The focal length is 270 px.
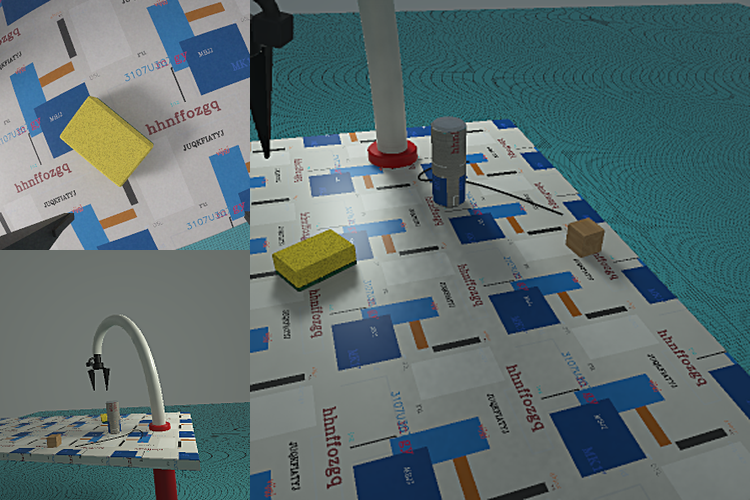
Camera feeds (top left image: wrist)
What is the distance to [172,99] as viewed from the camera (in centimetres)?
30.1

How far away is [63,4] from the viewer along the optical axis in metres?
0.319

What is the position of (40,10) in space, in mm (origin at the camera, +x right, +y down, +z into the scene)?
(-116, -152, 324)

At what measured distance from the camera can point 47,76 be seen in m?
0.324

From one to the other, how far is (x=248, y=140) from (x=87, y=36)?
0.229m

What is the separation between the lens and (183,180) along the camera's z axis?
0.990 ft

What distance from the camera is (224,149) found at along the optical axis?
293 millimetres

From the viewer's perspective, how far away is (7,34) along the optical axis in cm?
33.3

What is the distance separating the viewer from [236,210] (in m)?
0.293

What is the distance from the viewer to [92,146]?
285 millimetres

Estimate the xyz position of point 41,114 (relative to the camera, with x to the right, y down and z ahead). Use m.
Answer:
(-0.105, -0.015, 0.327)

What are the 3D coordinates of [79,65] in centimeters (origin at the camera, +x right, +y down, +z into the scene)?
(-5.6, -7.2, 31.7)

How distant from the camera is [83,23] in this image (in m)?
0.316
